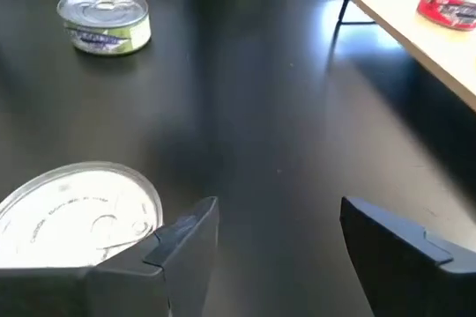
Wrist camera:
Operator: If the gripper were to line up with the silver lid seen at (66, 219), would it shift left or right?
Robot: Left
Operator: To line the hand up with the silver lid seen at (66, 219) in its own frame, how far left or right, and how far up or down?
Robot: Left by 11 centimetres and down by 3 centimetres
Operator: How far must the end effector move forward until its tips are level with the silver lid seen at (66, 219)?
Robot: 3 centimetres
